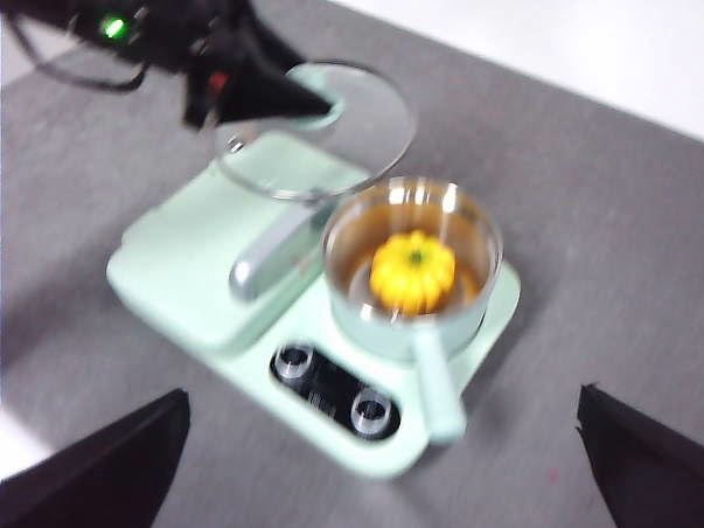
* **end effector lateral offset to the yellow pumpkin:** Right 2.8 cm
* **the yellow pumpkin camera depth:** 48.2 cm
